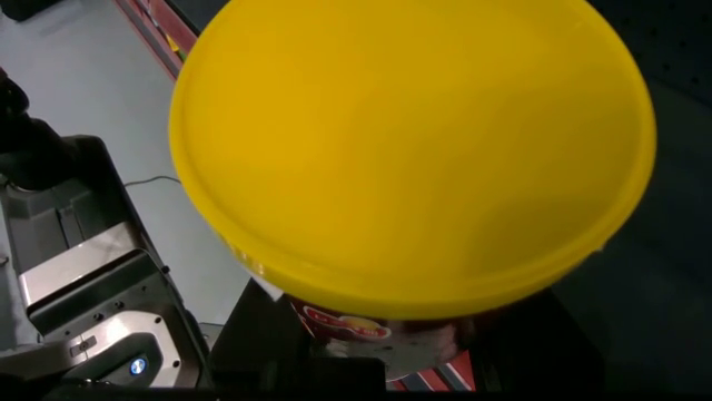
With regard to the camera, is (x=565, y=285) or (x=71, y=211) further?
(x=71, y=211)

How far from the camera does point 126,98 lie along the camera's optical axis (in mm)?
1681

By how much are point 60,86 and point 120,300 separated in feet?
6.25

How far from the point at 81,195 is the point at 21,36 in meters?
2.32

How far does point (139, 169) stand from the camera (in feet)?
4.87

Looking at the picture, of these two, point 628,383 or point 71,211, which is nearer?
point 628,383

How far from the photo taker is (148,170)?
1.47 metres

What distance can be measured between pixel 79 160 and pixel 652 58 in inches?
27.66

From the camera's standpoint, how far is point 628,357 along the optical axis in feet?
0.73

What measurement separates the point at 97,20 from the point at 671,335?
8.600 ft

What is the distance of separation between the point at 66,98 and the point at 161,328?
186.8cm

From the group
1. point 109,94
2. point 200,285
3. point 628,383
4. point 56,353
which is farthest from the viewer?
point 109,94

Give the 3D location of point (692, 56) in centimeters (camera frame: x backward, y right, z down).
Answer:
(-30.0, 28.0, -11.9)

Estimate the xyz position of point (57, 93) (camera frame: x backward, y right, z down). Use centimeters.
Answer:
(-178.5, -143.8, -52.4)

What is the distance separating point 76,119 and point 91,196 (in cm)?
151.4

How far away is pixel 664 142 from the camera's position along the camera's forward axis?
0.29 m

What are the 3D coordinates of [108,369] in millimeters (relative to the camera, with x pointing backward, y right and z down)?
(-405, -270, 187)

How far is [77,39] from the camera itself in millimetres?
1957

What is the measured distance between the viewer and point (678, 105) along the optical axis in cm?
30.6

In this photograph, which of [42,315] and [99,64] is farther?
[99,64]

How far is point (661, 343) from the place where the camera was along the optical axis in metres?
0.22

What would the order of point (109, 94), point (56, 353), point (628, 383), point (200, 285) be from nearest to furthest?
1. point (628, 383)
2. point (56, 353)
3. point (200, 285)
4. point (109, 94)

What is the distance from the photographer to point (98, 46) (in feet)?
6.23
